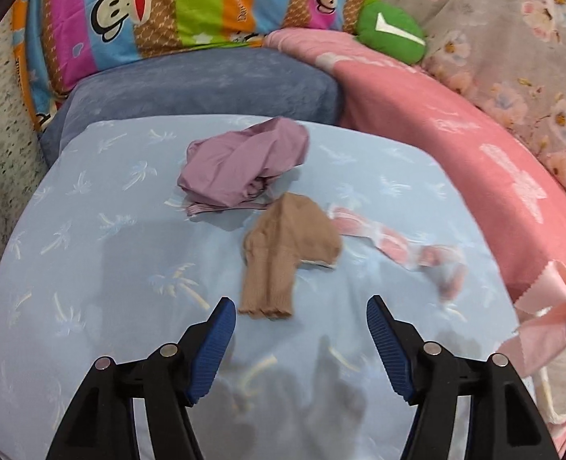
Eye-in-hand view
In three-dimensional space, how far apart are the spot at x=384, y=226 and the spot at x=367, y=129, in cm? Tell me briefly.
Roughly 41.9 cm.

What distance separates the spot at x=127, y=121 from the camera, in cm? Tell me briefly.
It's 33.1 cm away.

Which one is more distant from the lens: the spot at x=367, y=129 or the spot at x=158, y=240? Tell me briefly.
That's the spot at x=367, y=129.

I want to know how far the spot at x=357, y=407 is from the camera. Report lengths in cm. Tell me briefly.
Around 14.3 cm.

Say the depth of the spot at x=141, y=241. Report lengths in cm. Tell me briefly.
Roughly 20.4 cm.

